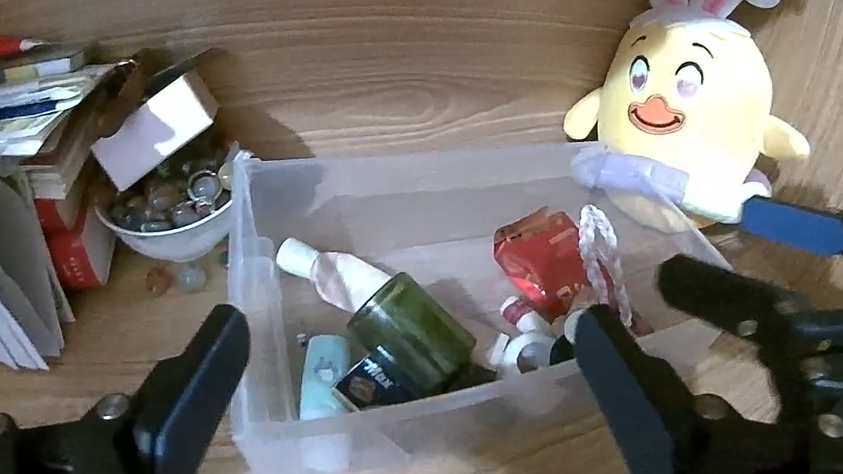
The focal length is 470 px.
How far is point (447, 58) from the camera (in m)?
0.354
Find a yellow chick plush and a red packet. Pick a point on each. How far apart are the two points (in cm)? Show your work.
Yellow chick plush: pixel (686, 92), depth: about 29.0 cm
Red packet: pixel (537, 247), depth: about 29.1 cm
Difference in the image plane: about 15.7 cm
Depth difference = 29.1 - 29.0 = 0.1 cm
Total distance = sqrt(difference in the image plane^2 + depth difference^2) = sqrt(15.7^2 + 0.1^2) = 15.7 cm
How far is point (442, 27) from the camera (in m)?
0.337
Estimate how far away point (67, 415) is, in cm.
18.1
